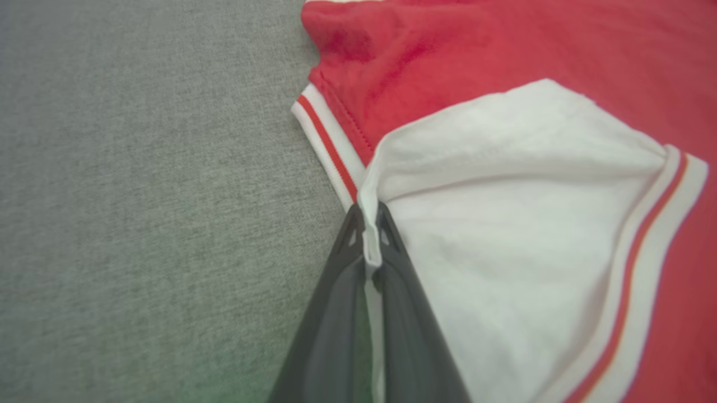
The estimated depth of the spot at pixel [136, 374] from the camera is 0.077 m.
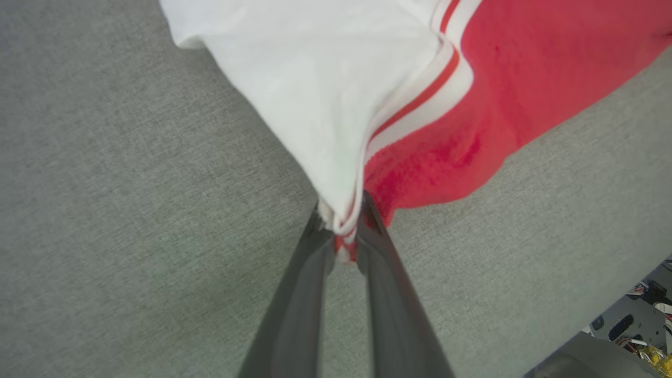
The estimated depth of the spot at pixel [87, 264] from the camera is 0.110 m.
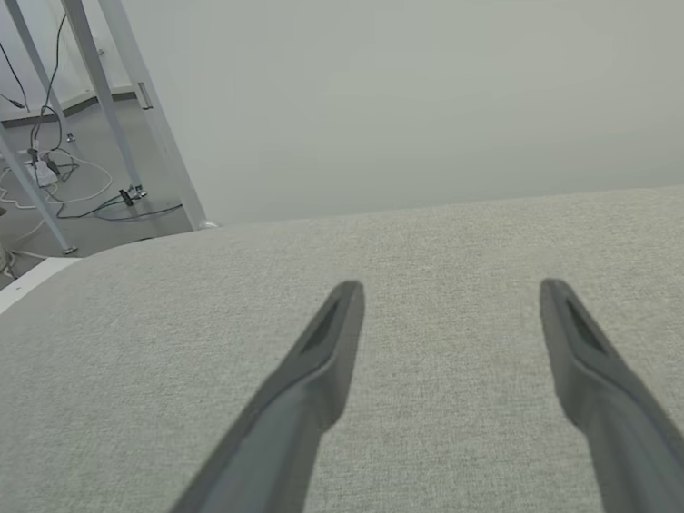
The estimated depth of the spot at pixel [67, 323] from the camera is 0.370 m.
